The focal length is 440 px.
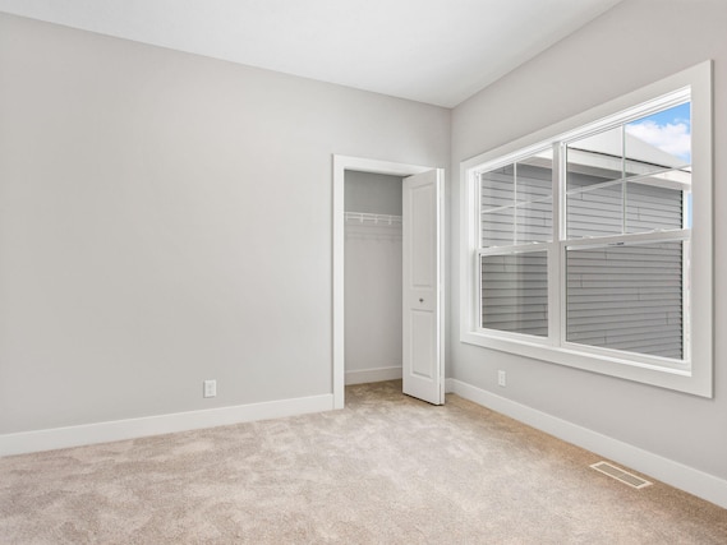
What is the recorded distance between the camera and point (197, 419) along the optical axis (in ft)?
10.7

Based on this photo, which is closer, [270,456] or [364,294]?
[270,456]

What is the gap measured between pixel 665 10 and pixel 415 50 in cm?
154

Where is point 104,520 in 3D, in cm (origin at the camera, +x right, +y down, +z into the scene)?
(-119, 114, 205)

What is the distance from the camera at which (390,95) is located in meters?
3.98

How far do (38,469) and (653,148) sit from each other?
160 inches

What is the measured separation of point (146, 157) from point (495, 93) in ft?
9.13

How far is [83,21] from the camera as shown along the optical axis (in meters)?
2.88

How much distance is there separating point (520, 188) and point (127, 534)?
3399 millimetres

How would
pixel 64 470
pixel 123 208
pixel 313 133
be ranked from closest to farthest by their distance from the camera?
pixel 64 470, pixel 123 208, pixel 313 133

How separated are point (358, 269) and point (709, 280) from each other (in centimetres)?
308

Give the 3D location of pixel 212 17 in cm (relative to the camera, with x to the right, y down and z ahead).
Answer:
(-96, -163, 282)

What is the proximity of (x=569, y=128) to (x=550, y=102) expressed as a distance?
1.00 ft

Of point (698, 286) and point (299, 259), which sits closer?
point (698, 286)

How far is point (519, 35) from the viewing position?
2.95 metres

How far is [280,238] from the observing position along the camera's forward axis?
3.55 metres

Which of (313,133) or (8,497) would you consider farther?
(313,133)

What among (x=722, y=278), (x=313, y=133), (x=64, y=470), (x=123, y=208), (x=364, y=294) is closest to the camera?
(x=722, y=278)

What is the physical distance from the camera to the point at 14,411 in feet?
9.29

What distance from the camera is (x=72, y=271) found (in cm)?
296

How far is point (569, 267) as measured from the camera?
122 inches

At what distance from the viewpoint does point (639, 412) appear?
246 cm

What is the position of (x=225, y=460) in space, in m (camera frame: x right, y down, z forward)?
(-0.84, 1.14, 2.69)
